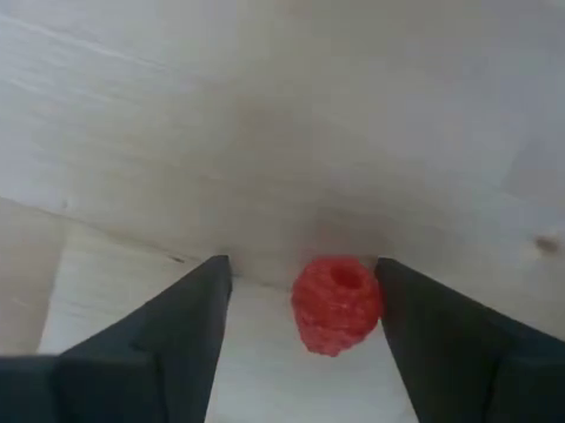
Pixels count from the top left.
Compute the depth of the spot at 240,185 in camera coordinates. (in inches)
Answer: ~3.9 in
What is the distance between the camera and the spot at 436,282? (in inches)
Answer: ~3.3 in
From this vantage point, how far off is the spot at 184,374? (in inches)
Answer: ~2.7 in
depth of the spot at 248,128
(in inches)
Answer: ~3.8 in
